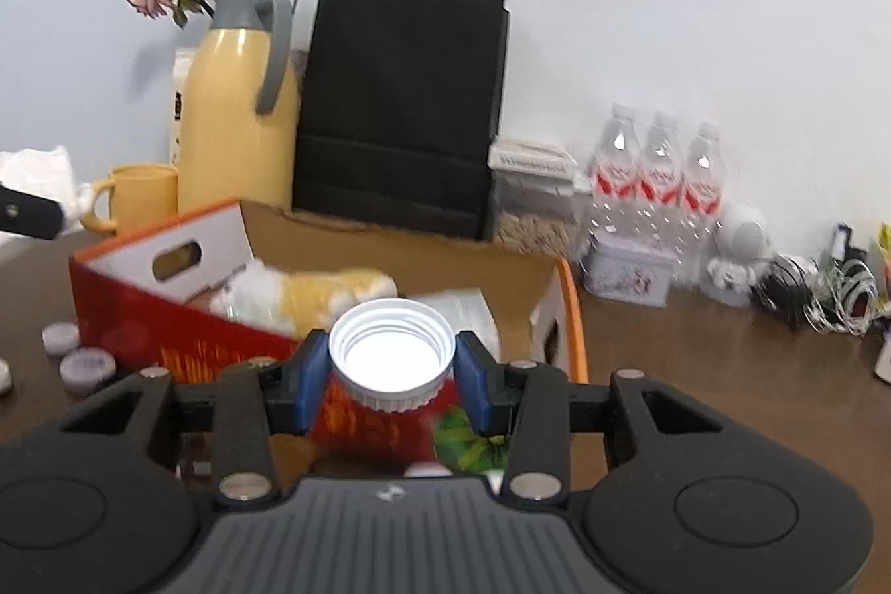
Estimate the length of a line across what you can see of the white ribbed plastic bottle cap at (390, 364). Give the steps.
Actual size ≈ 3.3 cm
Edges: (388, 413), (394, 298)
Size in pixels = √((394 - 388)² + (413 - 298)²) = 115 px
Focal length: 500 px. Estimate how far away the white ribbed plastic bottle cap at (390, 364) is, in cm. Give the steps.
Depth = focal length · actual size / size in pixels = 500 · 3.3 / 115 = 14.3 cm
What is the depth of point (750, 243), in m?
0.525
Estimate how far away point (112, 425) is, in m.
0.074
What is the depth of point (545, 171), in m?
0.508
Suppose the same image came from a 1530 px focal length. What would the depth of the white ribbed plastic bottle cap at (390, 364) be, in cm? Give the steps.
Depth = focal length · actual size / size in pixels = 1530 · 3.3 / 115 = 43.9 cm
